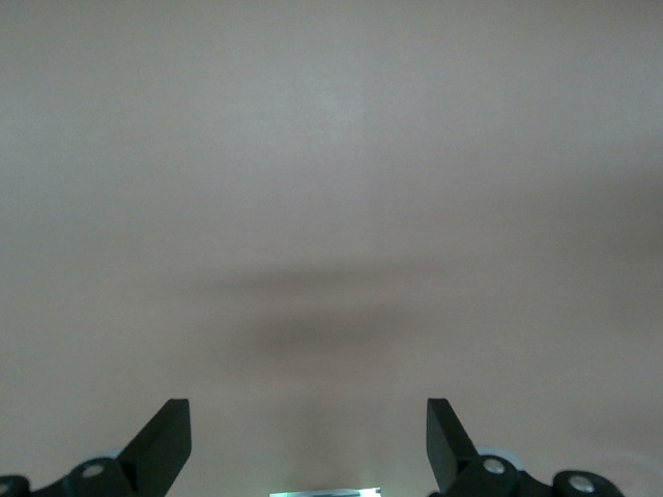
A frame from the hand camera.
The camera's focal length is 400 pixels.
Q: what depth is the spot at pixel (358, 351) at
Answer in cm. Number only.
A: 64.4
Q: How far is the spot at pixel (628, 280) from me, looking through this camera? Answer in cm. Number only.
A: 63.6
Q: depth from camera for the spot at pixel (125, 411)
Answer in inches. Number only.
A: 25.7
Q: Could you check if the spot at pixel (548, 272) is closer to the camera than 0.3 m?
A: No.
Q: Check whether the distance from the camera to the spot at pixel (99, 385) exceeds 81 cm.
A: No.
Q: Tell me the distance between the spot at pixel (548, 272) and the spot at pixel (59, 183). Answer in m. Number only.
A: 0.752
